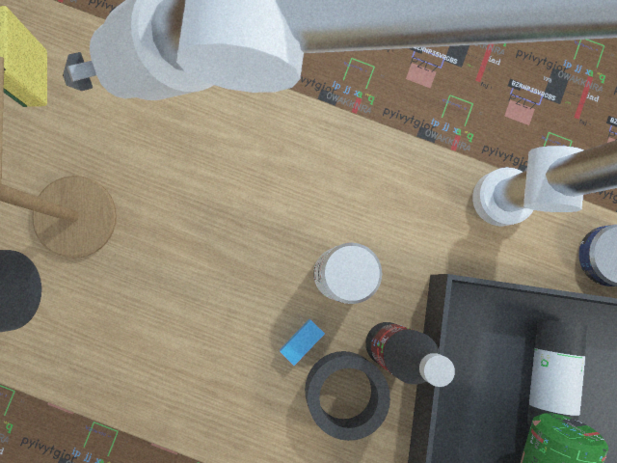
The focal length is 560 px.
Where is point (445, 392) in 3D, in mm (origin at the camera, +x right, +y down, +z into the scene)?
(188, 221, 786)

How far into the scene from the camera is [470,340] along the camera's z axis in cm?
79.5

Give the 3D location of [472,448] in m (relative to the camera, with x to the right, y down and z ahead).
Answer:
(0.223, 0.295, 0.782)

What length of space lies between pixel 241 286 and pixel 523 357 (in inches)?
15.87

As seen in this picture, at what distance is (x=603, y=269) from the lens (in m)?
0.785

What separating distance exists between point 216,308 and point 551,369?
1.468 ft

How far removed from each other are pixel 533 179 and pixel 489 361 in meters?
0.275

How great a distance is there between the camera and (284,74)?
10.50 inches

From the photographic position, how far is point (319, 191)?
79.8cm

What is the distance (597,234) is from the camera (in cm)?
79.2

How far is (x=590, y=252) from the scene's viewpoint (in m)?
0.789

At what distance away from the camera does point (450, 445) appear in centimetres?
78.0

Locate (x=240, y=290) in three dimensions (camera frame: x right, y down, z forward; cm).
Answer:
(-9.5, 8.2, 77.7)

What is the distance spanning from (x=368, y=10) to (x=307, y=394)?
1.915 ft

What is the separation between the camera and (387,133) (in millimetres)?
813

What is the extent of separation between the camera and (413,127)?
5.817 ft
